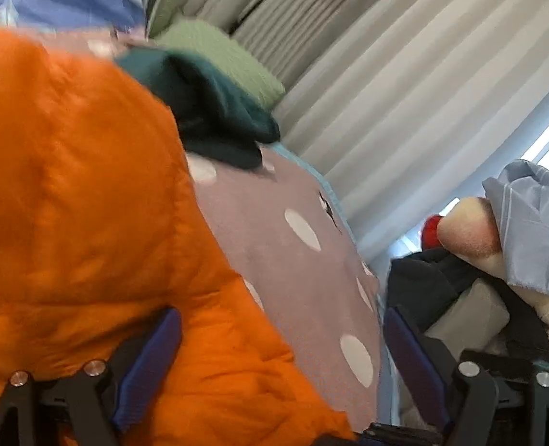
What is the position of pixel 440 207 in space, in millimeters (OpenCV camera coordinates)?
(566, -55, 897)

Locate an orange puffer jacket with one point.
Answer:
(40, 220)

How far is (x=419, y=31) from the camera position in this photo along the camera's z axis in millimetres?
815

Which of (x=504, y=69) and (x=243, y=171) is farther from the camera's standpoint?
(x=504, y=69)

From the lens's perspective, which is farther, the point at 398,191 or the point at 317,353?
the point at 398,191

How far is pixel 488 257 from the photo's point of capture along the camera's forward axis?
42.0 centimetres

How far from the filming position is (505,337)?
1.323 feet

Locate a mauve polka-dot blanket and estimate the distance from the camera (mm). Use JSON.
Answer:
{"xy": [304, 269], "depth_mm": 343}

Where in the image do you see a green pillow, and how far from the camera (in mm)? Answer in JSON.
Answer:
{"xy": [223, 57], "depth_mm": 894}

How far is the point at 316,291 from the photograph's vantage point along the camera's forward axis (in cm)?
33.2

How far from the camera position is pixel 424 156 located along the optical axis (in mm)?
905

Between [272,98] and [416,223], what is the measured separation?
2.104 ft

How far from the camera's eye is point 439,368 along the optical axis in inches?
2.89

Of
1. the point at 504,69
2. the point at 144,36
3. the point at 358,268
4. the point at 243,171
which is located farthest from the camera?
the point at 144,36

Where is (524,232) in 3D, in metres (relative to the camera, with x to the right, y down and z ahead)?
(0.399, 0.012, 0.350)

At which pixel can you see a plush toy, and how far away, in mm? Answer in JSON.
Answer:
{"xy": [468, 229], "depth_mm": 457}

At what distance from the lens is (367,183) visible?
1.01m

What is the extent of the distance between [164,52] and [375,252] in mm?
945

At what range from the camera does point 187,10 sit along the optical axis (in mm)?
1135

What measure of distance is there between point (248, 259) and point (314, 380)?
0.13m

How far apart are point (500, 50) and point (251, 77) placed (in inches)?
35.66
